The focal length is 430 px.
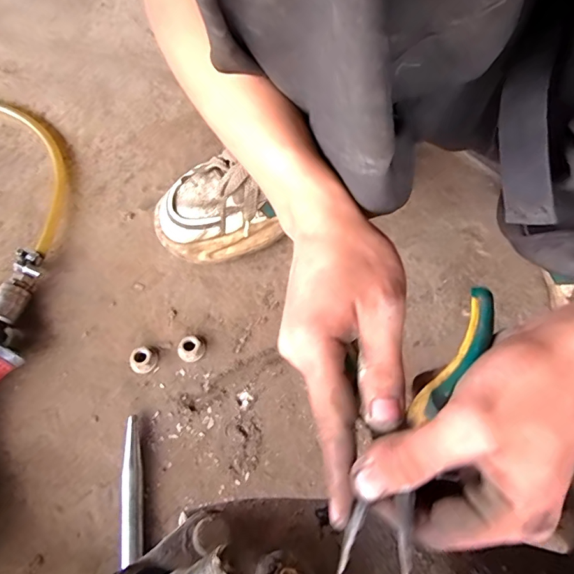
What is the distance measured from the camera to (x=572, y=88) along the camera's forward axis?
8.61 inches

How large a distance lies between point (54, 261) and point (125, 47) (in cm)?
35.6

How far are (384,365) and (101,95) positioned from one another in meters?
0.547

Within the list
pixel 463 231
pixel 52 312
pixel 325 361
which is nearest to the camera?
pixel 325 361

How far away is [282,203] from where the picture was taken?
0.265 metres

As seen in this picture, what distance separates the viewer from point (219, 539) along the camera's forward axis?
21.0 cm

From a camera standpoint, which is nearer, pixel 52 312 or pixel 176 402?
pixel 176 402

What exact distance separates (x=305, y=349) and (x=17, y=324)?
332mm

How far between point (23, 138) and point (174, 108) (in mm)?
188

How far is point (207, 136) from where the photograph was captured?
1.735 ft

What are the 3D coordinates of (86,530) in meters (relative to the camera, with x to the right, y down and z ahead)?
(-0.159, 0.193, 0.341)

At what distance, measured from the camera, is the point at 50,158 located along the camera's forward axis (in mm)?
512

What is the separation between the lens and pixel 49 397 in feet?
1.260

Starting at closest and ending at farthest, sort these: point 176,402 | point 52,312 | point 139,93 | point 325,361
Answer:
point 325,361 < point 176,402 < point 52,312 < point 139,93

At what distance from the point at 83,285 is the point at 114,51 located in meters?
0.376

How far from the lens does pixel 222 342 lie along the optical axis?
1.340 feet

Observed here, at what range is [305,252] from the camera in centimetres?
24.0

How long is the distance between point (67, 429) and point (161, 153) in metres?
0.322

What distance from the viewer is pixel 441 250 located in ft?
1.488

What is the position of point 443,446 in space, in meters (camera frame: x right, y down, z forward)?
(0.065, 0.066, 0.178)

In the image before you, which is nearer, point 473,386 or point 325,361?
point 473,386

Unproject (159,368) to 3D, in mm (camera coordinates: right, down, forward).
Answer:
(-118, 75, 397)

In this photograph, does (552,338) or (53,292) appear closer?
(552,338)
